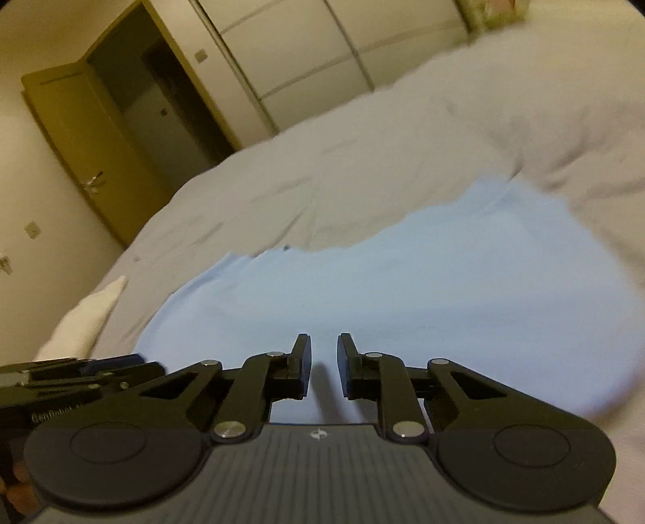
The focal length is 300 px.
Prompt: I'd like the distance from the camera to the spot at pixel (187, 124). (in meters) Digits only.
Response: 2.60

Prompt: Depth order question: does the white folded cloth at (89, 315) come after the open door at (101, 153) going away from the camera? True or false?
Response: false

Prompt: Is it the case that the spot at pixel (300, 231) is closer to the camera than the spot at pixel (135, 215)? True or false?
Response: true

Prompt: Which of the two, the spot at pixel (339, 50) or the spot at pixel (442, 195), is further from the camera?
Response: spot at pixel (339, 50)

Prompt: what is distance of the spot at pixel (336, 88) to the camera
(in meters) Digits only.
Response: 1.85

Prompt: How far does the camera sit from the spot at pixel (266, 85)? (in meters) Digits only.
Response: 1.83

